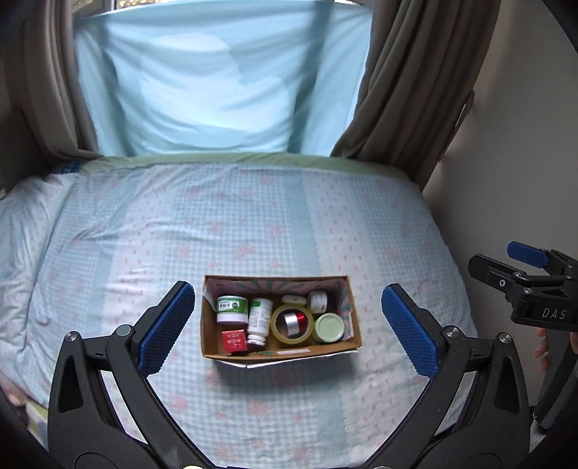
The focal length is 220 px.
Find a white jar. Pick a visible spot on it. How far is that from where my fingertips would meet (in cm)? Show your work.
Where the fingertips would meet: at (289, 279), depth ≈ 13.1 cm
White jar: at (318, 301), depth ≈ 47.7 cm
Ahead = object depth - fingertip depth = 47.7 - 13.1 = 34.6 cm
Right of the fingertips ≈ 6.5 cm
Down from the fingertips ≈ 14.6 cm
Distance = sqrt(ahead^2 + right^2 + down^2) = sqrt(34.6^2 + 6.5^2 + 14.6^2) = 38.1 cm
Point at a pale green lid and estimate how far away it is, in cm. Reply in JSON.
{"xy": [328, 327], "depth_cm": 45.5}
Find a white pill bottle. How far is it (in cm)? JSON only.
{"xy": [260, 319], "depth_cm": 44.0}
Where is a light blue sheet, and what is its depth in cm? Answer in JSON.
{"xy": [217, 83], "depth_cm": 75.6}
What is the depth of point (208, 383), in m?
0.368
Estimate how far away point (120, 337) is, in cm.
5.7
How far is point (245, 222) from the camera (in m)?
0.633
